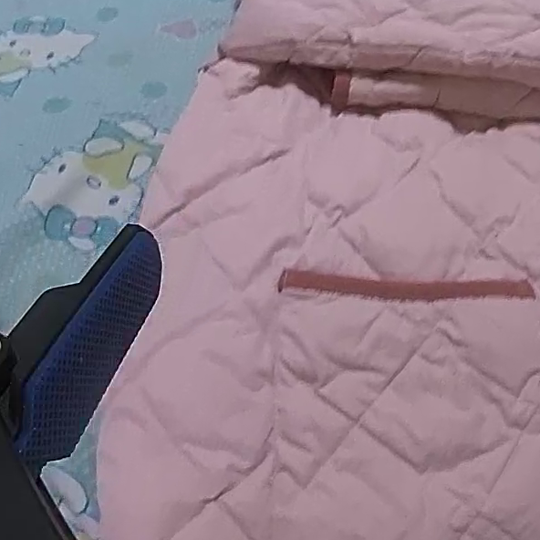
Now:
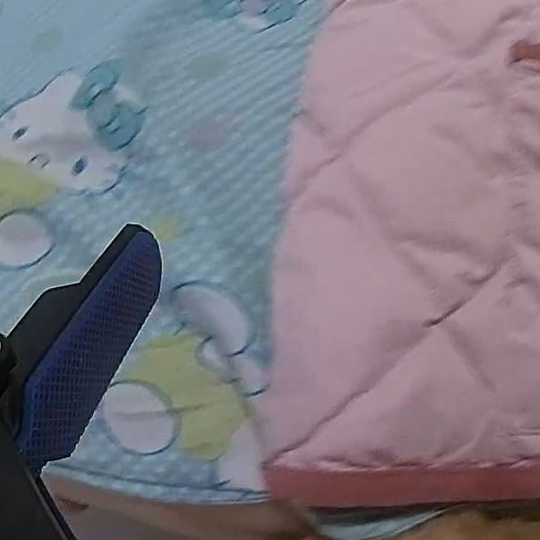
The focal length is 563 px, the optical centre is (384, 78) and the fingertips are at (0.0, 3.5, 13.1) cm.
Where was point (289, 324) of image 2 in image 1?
[107, 498]
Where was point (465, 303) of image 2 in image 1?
[234, 487]
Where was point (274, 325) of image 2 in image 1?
[98, 497]
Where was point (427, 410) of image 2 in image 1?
out of view
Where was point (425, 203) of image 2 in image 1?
[199, 414]
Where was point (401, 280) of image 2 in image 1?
[182, 471]
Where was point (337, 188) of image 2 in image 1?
[133, 402]
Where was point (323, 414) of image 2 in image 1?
out of view
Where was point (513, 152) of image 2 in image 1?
[276, 368]
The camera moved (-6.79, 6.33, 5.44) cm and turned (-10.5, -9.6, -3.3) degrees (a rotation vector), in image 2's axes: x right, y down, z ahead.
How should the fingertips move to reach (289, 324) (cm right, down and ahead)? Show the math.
Same point in image 1: (107, 498)
Lens distortion: too large to triangulate
Depth ≈ 16.9 cm
Right of the camera ≈ -3.1 cm
Down from the camera ≈ 8.0 cm
From the fingertips = (right, down, depth) − fingertips = (-3.1, 8.0, 16.9) − (0.0, 3.5, 13.1) = (-3.1, 4.5, 3.8) cm
Would closing now pinch that exact spot? no
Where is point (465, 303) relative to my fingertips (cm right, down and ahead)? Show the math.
Same point in image 1: (234, 487)
Lens distortion: too large to triangulate
Depth ≈ 18.1 cm
Right of the camera ≈ 2.8 cm
Down from the camera ≈ 7.7 cm
From the fingertips = (right, down, depth) − fingertips = (2.8, 7.7, 18.1) − (0.0, 3.5, 13.1) = (2.8, 4.2, 5.0) cm
Would closing now pinch that exact spot? no
